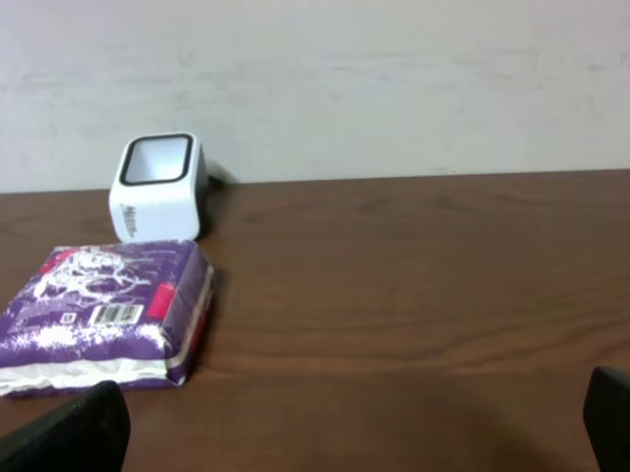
Q: Tell me whether the jaws would still fall short of the purple packet once pushed 4 in along their axis.
a. No
b. Yes
A: b.
Q: What forward distance along the approach axis separates the fingertips from the white barcode scanner?
a. 9.4 in
b. 35.3 in
c. 22.7 in
d. 14.6 in
A: d.
Q: Lateral shift needed to align the end effector with the white barcode scanner?
a. 7.6 in to the right
b. 7.6 in to the left
A: b.
